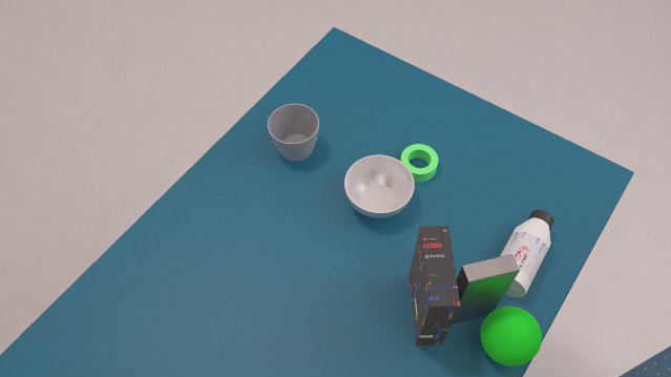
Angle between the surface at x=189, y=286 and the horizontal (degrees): 0 degrees
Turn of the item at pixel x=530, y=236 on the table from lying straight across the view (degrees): 58 degrees
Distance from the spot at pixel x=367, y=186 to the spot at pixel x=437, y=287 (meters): 0.244 m
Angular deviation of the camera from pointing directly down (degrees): 33 degrees
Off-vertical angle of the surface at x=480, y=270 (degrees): 90 degrees
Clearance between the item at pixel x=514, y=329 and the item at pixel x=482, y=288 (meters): 0.005 m
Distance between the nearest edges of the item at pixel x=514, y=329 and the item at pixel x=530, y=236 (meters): 0.027 m
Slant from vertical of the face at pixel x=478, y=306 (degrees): 0 degrees
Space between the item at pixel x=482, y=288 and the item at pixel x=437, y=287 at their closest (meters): 0.007 m
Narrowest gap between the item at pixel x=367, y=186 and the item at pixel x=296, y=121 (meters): 0.066 m
